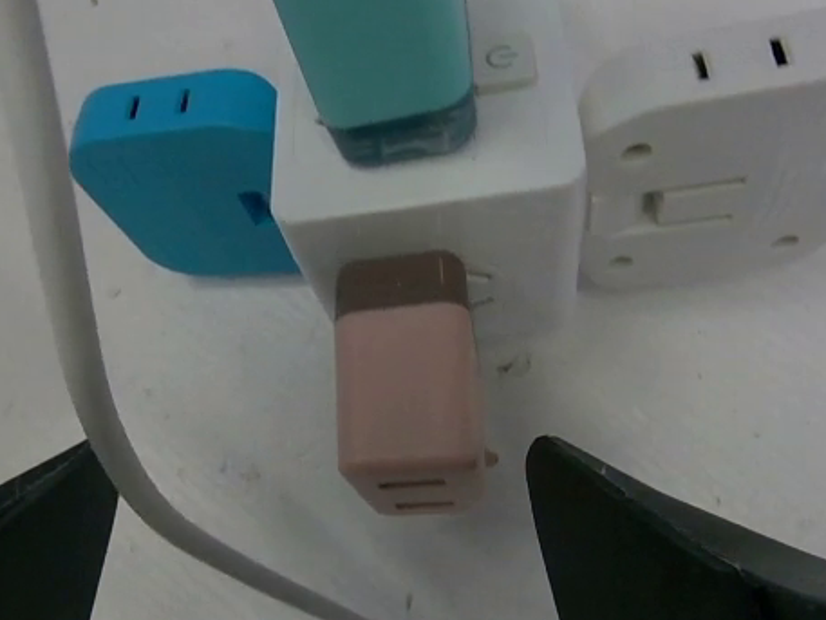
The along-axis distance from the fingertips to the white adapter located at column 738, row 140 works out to 0.036m.
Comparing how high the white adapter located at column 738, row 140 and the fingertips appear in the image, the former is higher.
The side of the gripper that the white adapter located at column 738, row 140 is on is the right.
